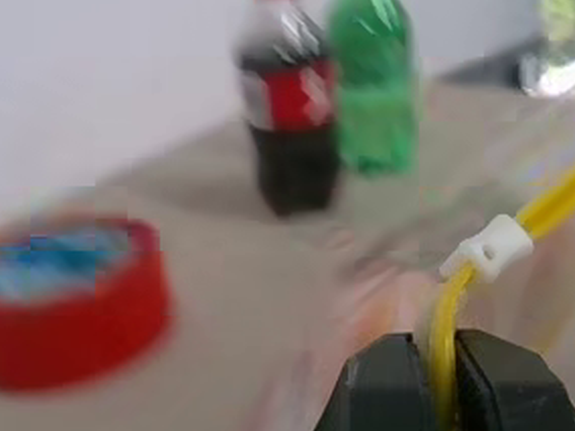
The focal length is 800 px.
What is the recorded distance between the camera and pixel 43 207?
24.84 inches

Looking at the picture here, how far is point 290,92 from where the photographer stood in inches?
19.88

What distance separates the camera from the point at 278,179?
541mm

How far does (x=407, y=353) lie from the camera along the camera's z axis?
84 millimetres

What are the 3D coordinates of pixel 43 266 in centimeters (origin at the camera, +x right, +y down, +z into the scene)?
(-12.5, 2.7, 42.2)

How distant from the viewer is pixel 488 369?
7.6cm

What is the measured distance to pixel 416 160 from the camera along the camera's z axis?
594mm

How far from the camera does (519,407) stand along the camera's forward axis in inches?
2.73

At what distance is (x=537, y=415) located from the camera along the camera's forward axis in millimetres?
68

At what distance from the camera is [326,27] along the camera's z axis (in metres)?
0.559

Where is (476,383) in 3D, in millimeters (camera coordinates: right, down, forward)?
(18, 16, 75)
